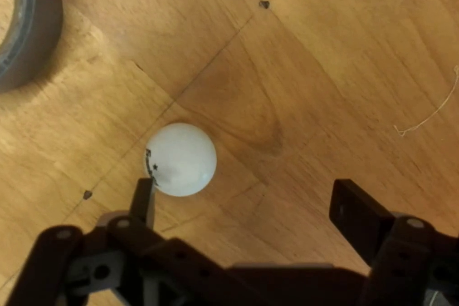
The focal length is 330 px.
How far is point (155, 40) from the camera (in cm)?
18.8
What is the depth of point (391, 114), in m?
0.21
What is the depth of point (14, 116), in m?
0.19
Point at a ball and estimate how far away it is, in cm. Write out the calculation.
Position in the image: (181, 152)
Endpoints: (159, 130), (202, 188)
Apparent size = sqrt((202 - 159)^2 + (188 - 130)^2) = 72 px
Actual size ≈ 3.8 cm
Distance = focal length * actual size / apparent size = 330 * 3.8 / 72 = 17.4 cm
